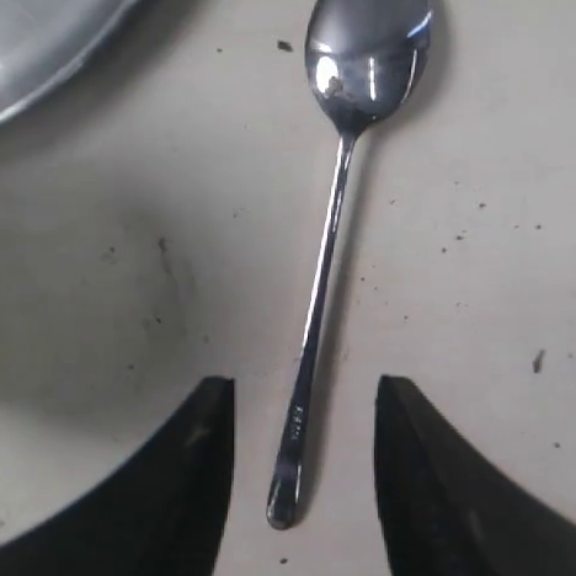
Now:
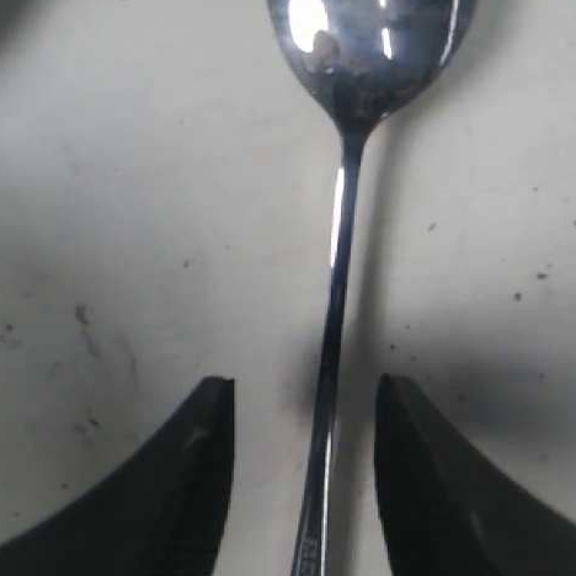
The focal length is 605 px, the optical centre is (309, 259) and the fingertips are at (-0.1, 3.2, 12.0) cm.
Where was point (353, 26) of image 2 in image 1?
[352, 74]
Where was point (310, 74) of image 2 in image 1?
[325, 100]
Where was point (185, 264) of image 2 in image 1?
[234, 215]
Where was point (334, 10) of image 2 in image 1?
[341, 65]
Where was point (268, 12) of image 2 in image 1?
[305, 68]
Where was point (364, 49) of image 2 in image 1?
[358, 87]
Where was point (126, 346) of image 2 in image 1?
[189, 267]
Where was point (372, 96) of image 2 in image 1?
[361, 116]
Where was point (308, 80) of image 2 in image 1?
[324, 104]
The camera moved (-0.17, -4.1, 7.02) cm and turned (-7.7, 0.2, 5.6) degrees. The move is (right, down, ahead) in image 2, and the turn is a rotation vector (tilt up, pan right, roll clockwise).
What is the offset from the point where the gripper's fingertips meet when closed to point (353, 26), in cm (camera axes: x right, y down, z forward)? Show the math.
Match in image 1: (352, 74)
Lens distortion: small
Corrected for the turn = (352, 74) rotated by (7.7, -0.2, -5.6) degrees = (329, -23)
Parallax in y = -23 − 26 = -49 px
Pixels from centre = -23 − 259 = -282 px
Depth = (focal length × move down − pixels from centre × move ahead) / parallax = (605 × (-4.1) − (-282) × 7.02) / (-49) = (-2480.5 − (-1979.64)) / (-49) = -500.86 / (-49) = 10.2 cm
Right of the camera = (x − centre x) × depth / focal length = (353 − 309) × 10.2 / 605 = 0.7 cm
Down from the camera = (y − centre y) × depth / focal length = (26 − 259) × 10.2 / 605 = -3.9 cm
From the fingertips = (right, down, depth) − fingertips = (0.7, -3.9, 10.2) − (-0.1, 3.2, 12.0) = (0.8, -7.1, -1.8) cm
Between the fingers? no
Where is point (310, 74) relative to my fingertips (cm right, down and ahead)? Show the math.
Match in image 1: (325, 100)
Lens distortion: small
Corrected for the turn = (325, 100) rotated by (7.7, -0.2, -5.6) degrees = (303, 9)
Parallax in y = 9 − 74 = -65 px
Pixels from centre = 9 − 259 = -250 px
Depth = (focal length × move down − pixels from centre × move ahead) / parallax = (605 × (-4.1) − (-250) × 7.02) / (-65) = (-2480.5 − (-1755)) / (-65) = -725.5 / (-65) = 11.2 cm
Right of the camera = (x − centre x) × depth / focal length = (310 − 309) × 11.2 / 605 = 0.0 cm
Down from the camera = (y − centre y) × depth / focal length = (74 − 259) × 11.2 / 605 = -3.4 cm
From the fingertips = (right, down, depth) − fingertips = (0.0, -3.4, 11.2) − (-0.1, 3.2, 12.0) = (0.1, -6.6, -0.8) cm
Between the fingers? no
